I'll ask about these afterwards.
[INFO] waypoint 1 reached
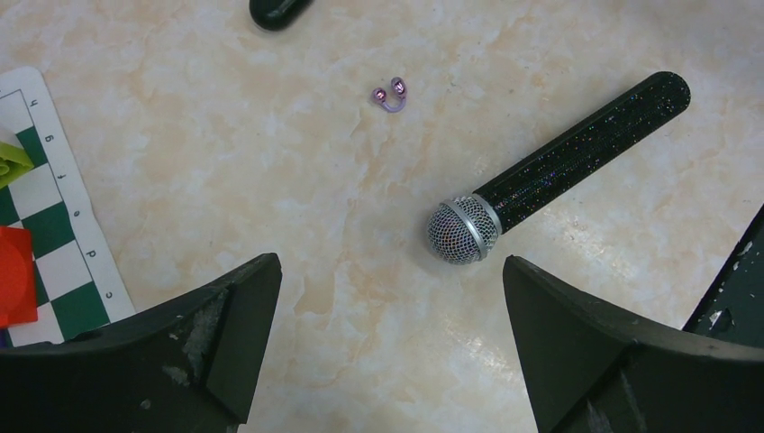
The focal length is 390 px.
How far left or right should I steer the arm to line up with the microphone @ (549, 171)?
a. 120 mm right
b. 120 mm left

a

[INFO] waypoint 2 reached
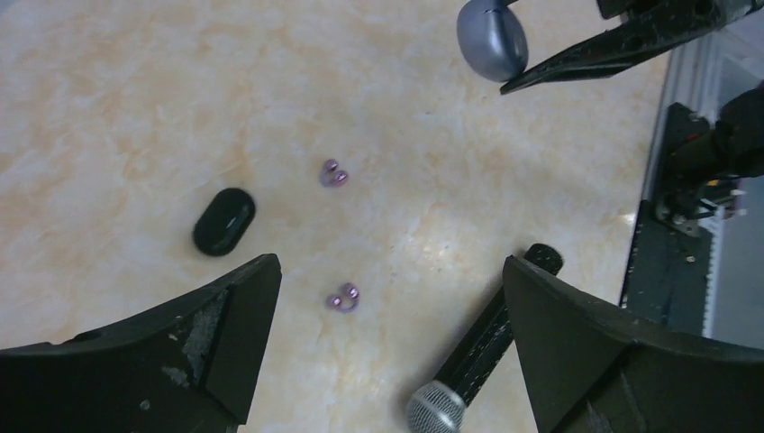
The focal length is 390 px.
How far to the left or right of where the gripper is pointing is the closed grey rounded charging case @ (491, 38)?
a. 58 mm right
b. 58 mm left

a

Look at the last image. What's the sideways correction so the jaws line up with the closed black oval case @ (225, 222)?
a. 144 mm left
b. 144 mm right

a

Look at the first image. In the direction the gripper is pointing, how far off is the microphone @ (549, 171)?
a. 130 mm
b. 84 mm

a

